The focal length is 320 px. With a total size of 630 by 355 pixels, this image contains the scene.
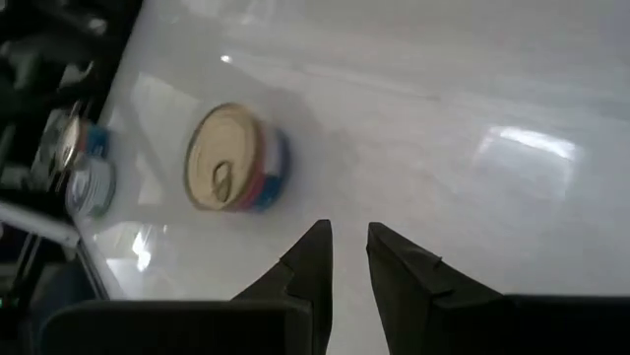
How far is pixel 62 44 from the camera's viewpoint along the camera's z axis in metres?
0.229

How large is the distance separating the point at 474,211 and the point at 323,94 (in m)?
0.144

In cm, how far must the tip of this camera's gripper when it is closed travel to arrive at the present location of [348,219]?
10.9

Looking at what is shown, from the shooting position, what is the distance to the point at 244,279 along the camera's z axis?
10.49 inches

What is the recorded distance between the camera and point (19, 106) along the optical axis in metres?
0.482

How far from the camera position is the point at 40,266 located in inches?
22.66

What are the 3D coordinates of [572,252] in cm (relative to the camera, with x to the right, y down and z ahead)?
(11.7, 3.4, 14.3)

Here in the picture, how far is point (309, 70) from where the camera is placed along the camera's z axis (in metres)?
0.268

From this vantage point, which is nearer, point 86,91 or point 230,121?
point 230,121

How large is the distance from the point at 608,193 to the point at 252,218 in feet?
0.766

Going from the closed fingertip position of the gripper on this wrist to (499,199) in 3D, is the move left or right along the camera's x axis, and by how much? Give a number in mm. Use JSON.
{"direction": "right", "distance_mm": 85}

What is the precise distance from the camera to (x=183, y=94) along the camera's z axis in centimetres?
39.1

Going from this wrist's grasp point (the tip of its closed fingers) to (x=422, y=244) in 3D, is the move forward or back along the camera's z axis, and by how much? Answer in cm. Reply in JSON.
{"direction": "forward", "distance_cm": 7.5}

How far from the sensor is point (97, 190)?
0.440 metres

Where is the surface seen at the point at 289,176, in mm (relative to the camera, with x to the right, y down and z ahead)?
(-24, -2, 258)

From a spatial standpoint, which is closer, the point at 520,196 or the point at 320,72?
the point at 520,196

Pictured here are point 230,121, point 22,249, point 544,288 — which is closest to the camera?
point 544,288

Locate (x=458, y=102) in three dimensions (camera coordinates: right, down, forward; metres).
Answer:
(0.084, -0.046, 0.188)

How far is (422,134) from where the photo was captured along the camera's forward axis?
0.647ft

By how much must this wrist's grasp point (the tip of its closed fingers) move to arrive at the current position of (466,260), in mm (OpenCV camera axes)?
(69, 26, 60)

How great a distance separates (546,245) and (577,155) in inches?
1.78

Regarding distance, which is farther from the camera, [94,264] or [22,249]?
[22,249]

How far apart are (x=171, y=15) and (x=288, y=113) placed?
0.322 metres

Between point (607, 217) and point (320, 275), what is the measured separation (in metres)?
0.146

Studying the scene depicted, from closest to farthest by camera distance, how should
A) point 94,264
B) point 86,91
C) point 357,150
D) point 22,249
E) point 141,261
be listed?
point 357,150, point 141,261, point 94,264, point 86,91, point 22,249

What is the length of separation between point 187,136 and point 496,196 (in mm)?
323

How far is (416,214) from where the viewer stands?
0.623 ft
